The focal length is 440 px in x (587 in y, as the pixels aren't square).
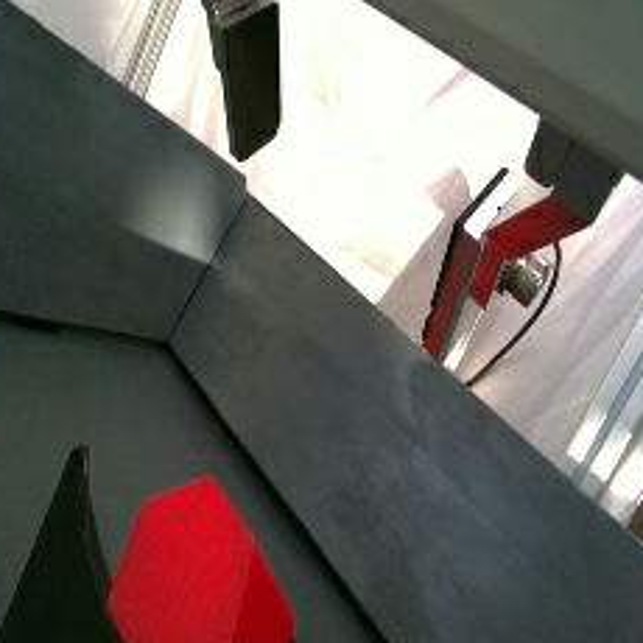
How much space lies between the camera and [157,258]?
1.538 feet

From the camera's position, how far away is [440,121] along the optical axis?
2.031 ft

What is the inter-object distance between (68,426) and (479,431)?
35.0cm

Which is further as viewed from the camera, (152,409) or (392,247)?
(392,247)

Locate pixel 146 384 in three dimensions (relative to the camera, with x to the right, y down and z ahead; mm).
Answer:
(-162, 44, 401)

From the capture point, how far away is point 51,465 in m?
0.26

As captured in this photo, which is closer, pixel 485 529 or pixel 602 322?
pixel 485 529

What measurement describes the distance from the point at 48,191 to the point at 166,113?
572 mm

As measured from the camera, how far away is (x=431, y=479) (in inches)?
15.53

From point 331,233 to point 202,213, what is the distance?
205 mm

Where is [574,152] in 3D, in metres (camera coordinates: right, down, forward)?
(0.050, -0.025, 0.087)

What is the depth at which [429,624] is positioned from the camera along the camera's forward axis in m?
0.33

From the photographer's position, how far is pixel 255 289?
518 millimetres

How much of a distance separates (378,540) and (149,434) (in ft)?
0.65

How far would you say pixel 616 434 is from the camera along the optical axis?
0.43 metres

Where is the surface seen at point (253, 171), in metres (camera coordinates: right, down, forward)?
(-0.120, -0.197, 0.760)

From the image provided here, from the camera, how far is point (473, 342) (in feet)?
1.82

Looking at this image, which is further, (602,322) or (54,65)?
(602,322)

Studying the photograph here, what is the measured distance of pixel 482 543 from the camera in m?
0.37

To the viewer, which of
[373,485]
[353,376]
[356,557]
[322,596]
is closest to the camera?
[322,596]

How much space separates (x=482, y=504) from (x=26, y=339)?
391mm

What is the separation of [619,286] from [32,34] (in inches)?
24.16

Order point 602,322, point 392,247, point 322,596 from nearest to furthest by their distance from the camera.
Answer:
point 322,596 → point 602,322 → point 392,247
